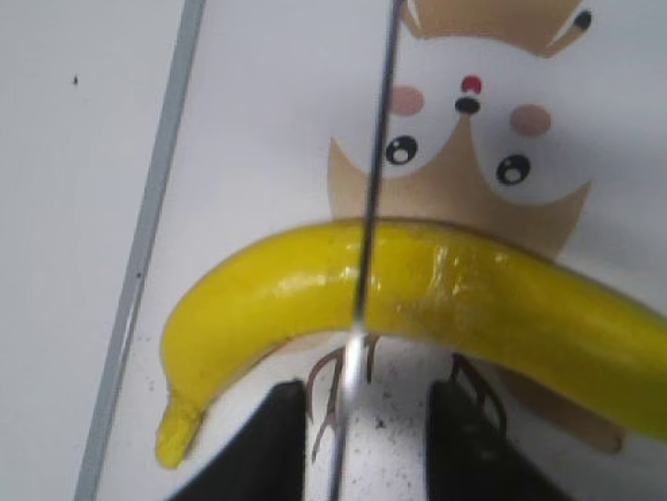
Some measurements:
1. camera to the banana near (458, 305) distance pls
~18.9 cm
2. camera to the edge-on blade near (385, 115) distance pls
~22.8 cm
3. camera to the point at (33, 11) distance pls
~26.2 cm
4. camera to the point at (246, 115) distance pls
~23.9 cm
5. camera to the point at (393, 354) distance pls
~22.2 cm
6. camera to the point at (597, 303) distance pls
~18.3 cm
